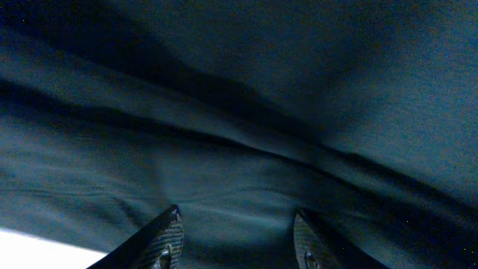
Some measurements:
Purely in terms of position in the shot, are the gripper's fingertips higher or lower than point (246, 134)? Lower
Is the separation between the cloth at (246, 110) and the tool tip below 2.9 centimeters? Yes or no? No
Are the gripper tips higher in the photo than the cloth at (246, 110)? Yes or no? No
